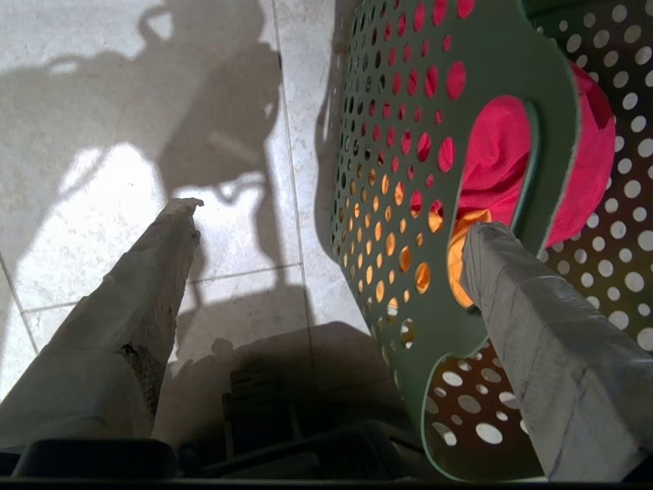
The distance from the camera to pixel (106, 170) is 49.9 centimeters.
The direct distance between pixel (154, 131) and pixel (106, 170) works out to 7.2 centimeters.
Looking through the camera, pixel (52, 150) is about 47.6 centimeters away.
